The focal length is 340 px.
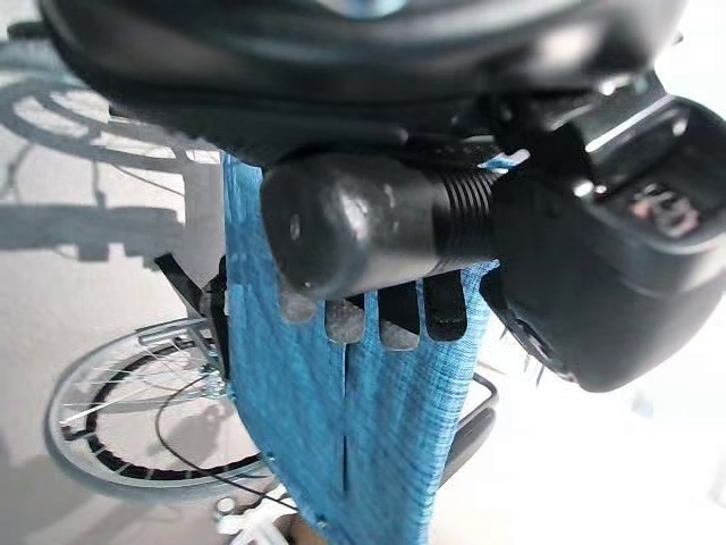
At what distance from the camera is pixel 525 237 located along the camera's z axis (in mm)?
68

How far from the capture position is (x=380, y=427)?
254 mm

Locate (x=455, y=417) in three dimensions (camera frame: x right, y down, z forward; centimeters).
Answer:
(4.6, 8.0, 20.7)

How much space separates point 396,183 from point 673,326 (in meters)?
0.056

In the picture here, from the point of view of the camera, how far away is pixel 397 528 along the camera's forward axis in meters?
0.257

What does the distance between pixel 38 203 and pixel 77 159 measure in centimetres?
10.6

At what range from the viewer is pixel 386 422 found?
248 mm

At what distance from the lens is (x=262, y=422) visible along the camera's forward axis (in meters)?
0.443

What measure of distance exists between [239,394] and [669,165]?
0.527 m

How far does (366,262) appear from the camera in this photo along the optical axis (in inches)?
2.44

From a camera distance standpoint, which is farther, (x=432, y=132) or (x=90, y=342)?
(x=90, y=342)

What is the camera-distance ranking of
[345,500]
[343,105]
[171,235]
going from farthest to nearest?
1. [171,235]
2. [345,500]
3. [343,105]

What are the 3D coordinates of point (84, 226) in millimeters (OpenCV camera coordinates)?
(-589, -118, 684)

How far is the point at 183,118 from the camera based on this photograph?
2.11 inches

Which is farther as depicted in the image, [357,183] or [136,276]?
[136,276]

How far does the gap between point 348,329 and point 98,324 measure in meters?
0.870

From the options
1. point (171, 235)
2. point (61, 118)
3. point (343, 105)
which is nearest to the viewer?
point (343, 105)

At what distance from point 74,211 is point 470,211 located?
859 millimetres

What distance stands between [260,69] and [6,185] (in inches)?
32.91

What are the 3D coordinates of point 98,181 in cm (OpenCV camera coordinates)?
(-55.4, -20.5, 67.4)

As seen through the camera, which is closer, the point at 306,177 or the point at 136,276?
the point at 306,177

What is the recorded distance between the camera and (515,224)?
6.9 centimetres

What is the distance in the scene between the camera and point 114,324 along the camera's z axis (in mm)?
784
